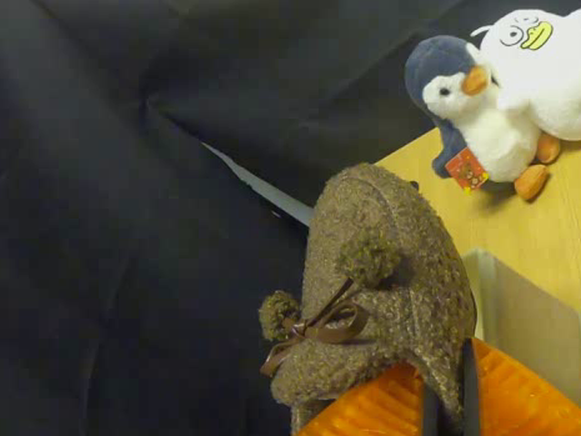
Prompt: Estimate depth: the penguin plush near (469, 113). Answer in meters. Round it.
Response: It's 0.40 meters away.

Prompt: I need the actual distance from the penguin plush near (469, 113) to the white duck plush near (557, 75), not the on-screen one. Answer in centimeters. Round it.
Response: ~11 centimeters

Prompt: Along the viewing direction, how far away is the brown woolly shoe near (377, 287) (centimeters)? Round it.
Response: About 13 centimeters.

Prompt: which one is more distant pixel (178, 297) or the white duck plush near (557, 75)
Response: That would be pixel (178, 297).

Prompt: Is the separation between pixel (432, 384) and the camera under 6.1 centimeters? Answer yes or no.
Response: No

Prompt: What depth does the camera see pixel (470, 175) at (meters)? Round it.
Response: Roughly 0.43 meters from the viewpoint.

